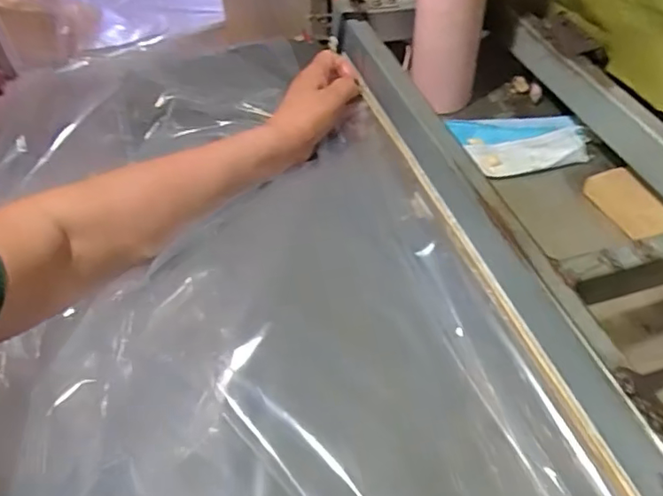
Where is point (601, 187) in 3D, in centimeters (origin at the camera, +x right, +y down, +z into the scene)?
(24.9, -5.6, 52.5)

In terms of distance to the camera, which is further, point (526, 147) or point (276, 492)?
point (526, 147)

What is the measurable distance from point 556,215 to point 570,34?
0.210m

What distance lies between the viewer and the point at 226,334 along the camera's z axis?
1.301 ft

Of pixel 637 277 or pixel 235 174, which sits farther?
pixel 235 174

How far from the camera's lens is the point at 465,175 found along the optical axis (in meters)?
0.425

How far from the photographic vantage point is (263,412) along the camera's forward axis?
1.052 ft

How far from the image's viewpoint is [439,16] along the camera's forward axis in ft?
1.764

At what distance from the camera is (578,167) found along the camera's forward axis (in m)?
0.559

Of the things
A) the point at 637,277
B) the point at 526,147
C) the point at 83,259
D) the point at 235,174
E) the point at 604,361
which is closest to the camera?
the point at 604,361

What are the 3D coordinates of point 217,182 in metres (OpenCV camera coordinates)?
(-0.100, -0.058, 0.501)

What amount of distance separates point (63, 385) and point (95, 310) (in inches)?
3.31

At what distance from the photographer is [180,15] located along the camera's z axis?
2357 millimetres

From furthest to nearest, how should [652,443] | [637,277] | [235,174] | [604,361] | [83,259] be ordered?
[235,174] > [83,259] > [637,277] > [604,361] > [652,443]

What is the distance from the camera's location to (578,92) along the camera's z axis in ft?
1.871

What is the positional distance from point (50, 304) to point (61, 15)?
2.250m

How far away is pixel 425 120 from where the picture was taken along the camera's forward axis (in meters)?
0.471

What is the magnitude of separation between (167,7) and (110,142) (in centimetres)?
200.0

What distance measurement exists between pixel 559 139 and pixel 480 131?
0.079m

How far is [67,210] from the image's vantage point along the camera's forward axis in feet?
1.374

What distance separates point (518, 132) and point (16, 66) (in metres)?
2.012

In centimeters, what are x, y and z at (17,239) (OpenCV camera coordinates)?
(-20.8, -0.6, 37.6)

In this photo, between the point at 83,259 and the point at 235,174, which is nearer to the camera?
the point at 83,259
